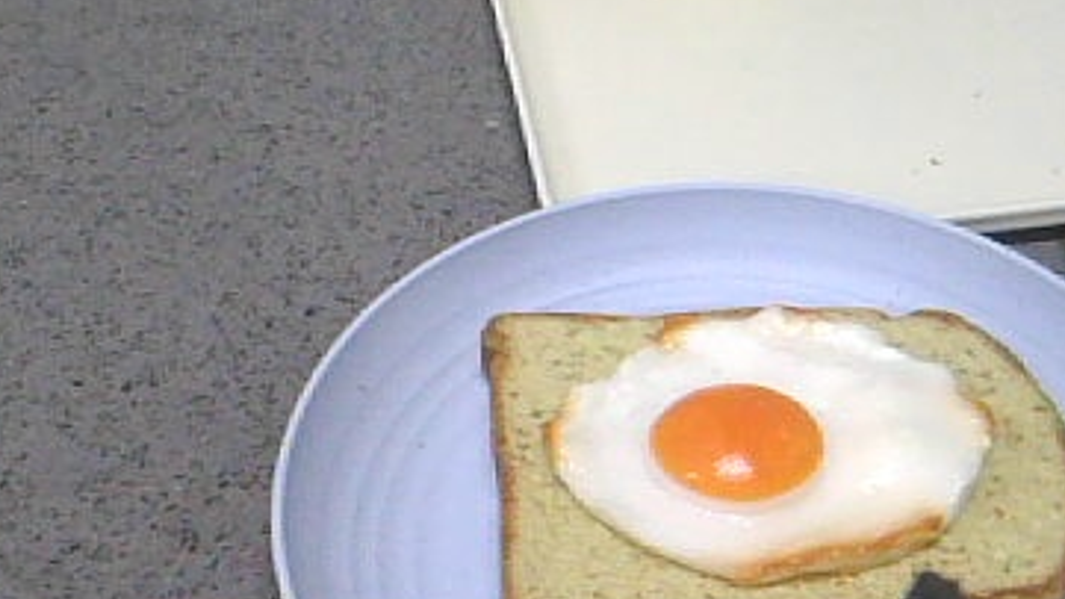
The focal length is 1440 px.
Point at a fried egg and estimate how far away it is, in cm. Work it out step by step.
Position in the image: (768, 444)
Edges: (556, 471), (989, 419)
Size in pixels = sqrt((989 - 556)^2 + (471 - 419)^2) = 436 px
Actual size ≈ 10.5 cm
Depth = focal length * actual size / size in pixels = 1440 * 10.5 / 436 = 34.7 cm
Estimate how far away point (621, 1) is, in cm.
55.1
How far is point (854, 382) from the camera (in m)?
0.36
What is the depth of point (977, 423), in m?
0.35
